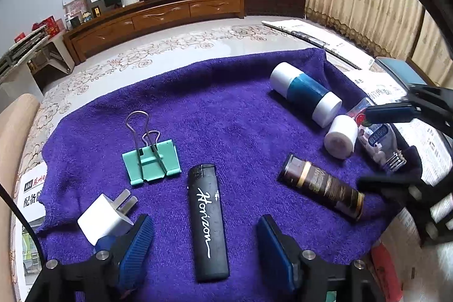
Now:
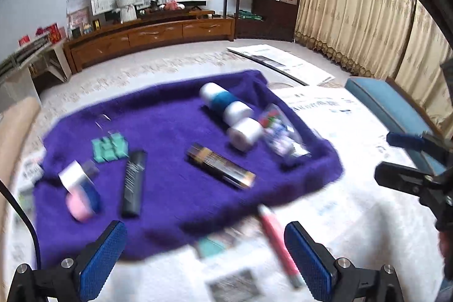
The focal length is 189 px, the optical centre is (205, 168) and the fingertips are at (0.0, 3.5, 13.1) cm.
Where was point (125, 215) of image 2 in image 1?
[206, 280]
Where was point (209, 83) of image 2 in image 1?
[282, 63]
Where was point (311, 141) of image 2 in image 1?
[402, 147]
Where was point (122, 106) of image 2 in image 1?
[156, 92]
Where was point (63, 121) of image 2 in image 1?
[69, 121]
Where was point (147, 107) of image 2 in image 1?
[193, 92]
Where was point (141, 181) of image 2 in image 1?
[219, 219]
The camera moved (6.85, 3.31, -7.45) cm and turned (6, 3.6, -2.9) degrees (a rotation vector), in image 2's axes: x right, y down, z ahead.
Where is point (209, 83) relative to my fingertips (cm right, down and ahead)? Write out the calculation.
Same point in image 1: (282, 63)
Lens distortion: too large to triangulate
Estimated depth ≈ 27.9 cm
Right of the camera ≈ 0.7 cm
Down from the camera ≈ -13.6 cm
From the fingertips = (right, down, depth) - fingertips = (0.7, -13.6, 27.9) - (0.0, 3.5, 13.1) = (0.7, -17.1, 14.8) cm
Would the fingertips close on that exact spot? no
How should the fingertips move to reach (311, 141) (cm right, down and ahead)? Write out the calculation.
Same point in image 1: (402, 147)
Lens distortion: too large to triangulate
Estimated depth ≈ 20.0 cm
Right of the camera ≈ 12.7 cm
Down from the camera ≈ -3.3 cm
From the fingertips = (right, down, depth) - fingertips = (12.7, -3.3, 20.0) - (0.0, 3.5, 13.1) = (12.7, -6.8, 6.9) cm
Would the fingertips close on that exact spot? no
